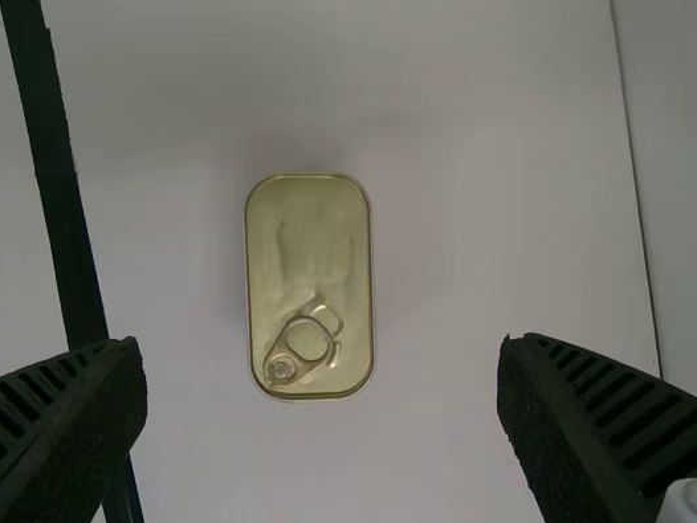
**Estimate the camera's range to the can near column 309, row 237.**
About 22.8cm

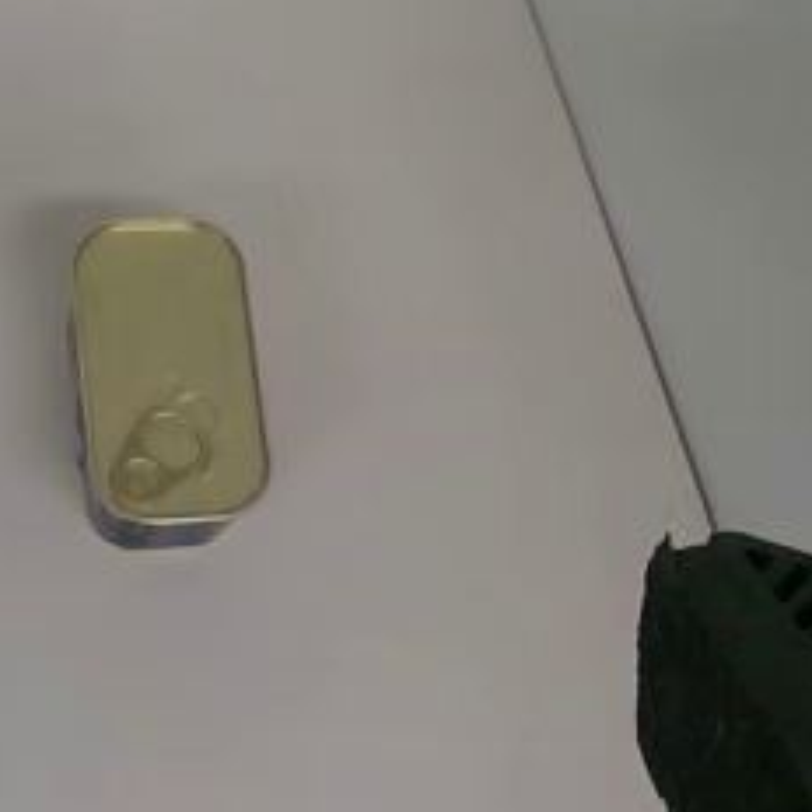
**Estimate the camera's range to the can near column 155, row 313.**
About 43.6cm

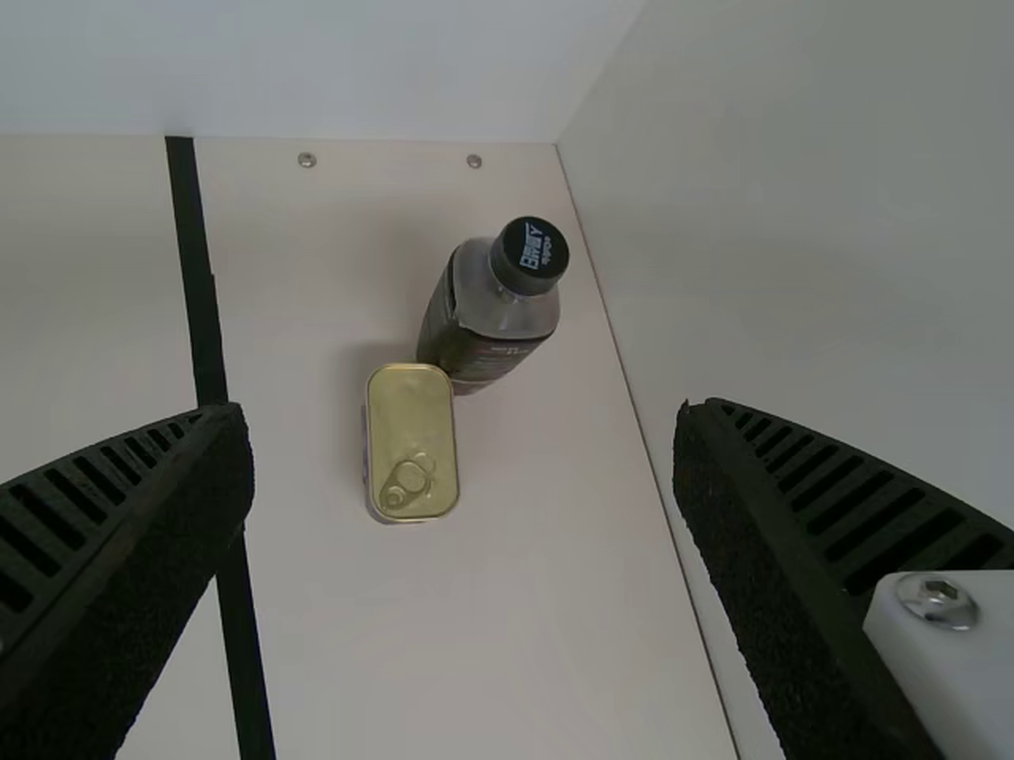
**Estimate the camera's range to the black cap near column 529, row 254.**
About 32.5cm

